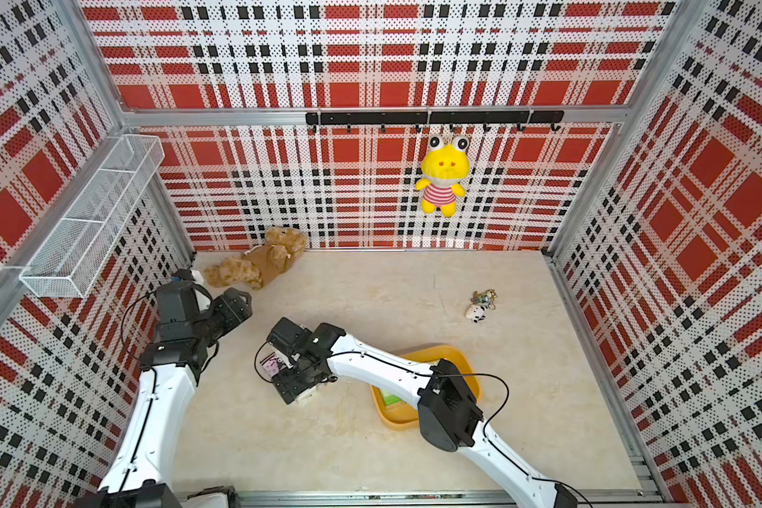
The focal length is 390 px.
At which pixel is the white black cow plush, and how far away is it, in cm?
(476, 313), 106.3 cm
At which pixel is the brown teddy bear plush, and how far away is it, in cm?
(256, 266), 107.4 cm
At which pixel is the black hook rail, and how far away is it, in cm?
(347, 118), 89.6 cm
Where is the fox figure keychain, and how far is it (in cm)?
(489, 297), 110.2 cm
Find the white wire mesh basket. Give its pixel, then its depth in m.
(63, 265), 0.693 m
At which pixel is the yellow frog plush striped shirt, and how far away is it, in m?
(445, 164), 0.926 m
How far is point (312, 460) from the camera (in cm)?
84.3
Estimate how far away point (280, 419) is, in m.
0.900
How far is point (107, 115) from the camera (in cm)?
88.8
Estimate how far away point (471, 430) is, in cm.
62.5
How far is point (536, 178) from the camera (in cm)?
108.1
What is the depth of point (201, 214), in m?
1.174
